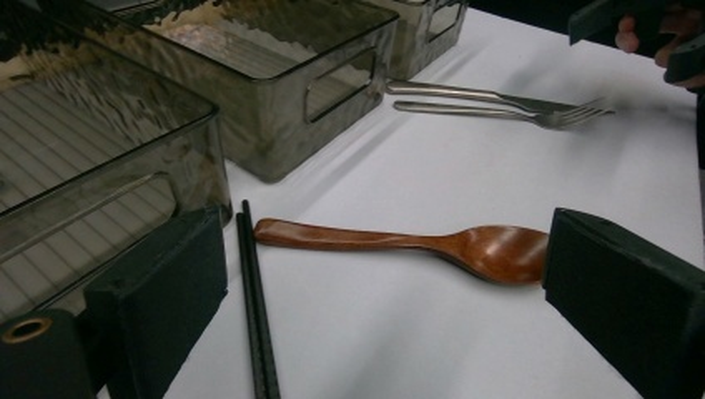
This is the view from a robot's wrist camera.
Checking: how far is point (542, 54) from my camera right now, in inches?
17.4 inches or so.
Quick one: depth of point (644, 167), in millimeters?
304 millimeters, roughly.
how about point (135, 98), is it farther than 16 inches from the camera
no
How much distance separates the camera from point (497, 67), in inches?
About 15.9 inches from the camera.
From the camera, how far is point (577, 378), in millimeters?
Estimated at 179 millimeters.
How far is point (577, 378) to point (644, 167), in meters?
About 0.219 meters.
